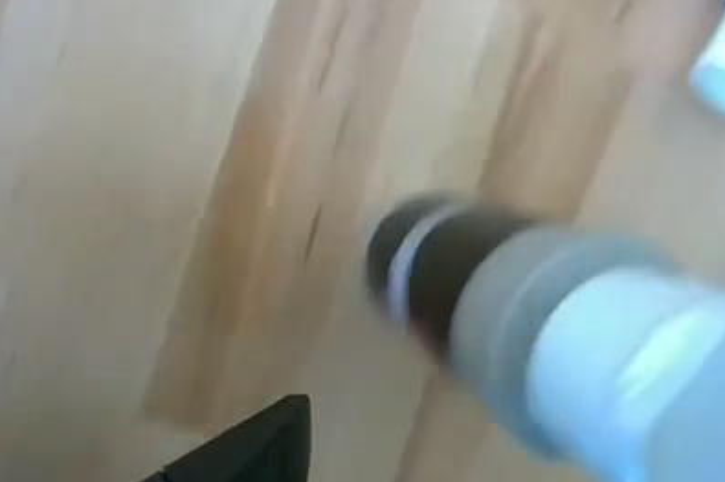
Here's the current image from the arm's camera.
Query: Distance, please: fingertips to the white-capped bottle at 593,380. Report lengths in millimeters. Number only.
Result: 49
